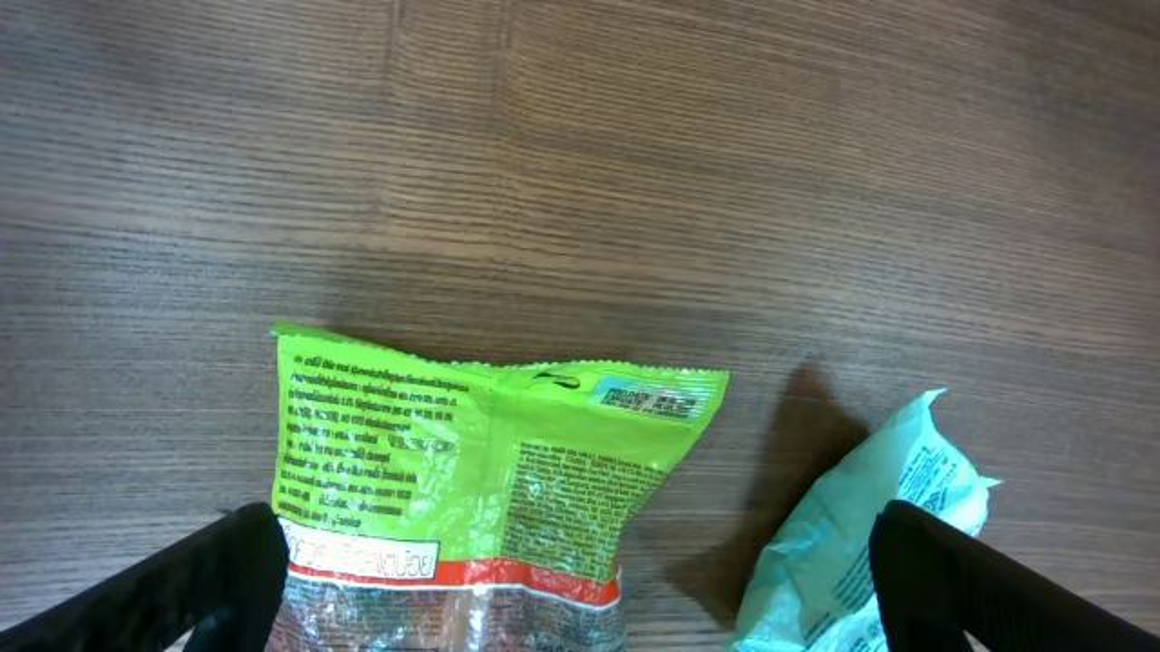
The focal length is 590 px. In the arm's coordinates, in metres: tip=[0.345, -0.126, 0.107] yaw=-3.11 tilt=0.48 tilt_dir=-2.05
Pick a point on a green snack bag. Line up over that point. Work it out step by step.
Green snack bag: at (468, 473)
Spot straight below the gripper: (506, 423)
Offset right in the picture ~ -0.012 m
Offset up in the picture ~ -0.015 m
Picture right, in the arm's axes = (cos(yaw), sin(yaw)) = (cos(-3.11), sin(-3.11)) = (-1.000, -0.032)
Picture up, in the arm's axes = (-sin(yaw), cos(yaw)) = (0.032, -1.000)
Move = offset right * picture right + offset up * picture up = -0.012 * (-1.000, -0.032) + (-0.015) * (0.032, -1.000) = (0.012, 0.015) m
Target = tip + move = (0.345, -0.126) + (0.012, 0.015) = (0.357, -0.111) m
Length of the move = sqrt(0.012**2 + 0.015**2) = 0.019 m
Already lined up (within 0.02 m)? 0.019 < 0.02, so yes
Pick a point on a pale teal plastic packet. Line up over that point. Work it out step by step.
Pale teal plastic packet: at (811, 604)
Spot straight below the gripper: (506, 423)
Offset right in the picture ~ 0.111 m
Offset up in the picture ~ -0.072 m
Picture right, in the arm's axes = (cos(yaw), sin(yaw)) = (cos(-3.11), sin(-3.11)) = (-1.000, -0.032)
Picture up, in the arm's axes = (-sin(yaw), cos(yaw)) = (0.032, -1.000)
Move = offset right * picture right + offset up * picture up = 0.111 * (-1.000, -0.032) + (-0.072) * (0.032, -1.000) = (-0.113, 0.068) m
Target = tip + move = (0.345, -0.126) + (-0.113, 0.068) = (0.232, -0.058) m
Length of the move = sqrt((-0.113)**2 + 0.068**2) = 0.132 m
Already lined up (within 0.02 m)? 0.132 >= 0.02, so no
